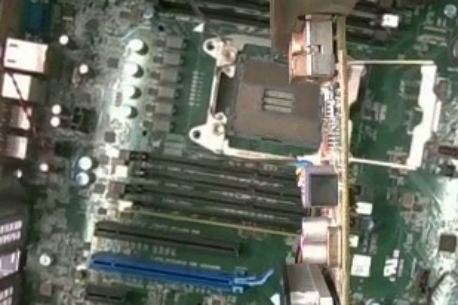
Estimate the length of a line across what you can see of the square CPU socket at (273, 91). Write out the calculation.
Real size ~ 4.8 cm
Endpoints: (266, 140), (277, 64)
Apparent size = sqrt((277 - 266)**2 + (140 - 64)**2) = 77 px
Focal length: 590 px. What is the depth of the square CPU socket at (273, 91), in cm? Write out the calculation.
Depth = focal length * real size / apparent size = 590 * 4.8 / 77 = 36.8 cm
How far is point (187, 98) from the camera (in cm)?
36.5
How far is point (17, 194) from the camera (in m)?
0.360
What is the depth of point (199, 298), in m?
0.369
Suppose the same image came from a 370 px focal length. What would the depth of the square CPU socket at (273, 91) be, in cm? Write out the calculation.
Depth = focal length * real size / apparent size = 370 * 4.8 / 77 = 23.1 cm
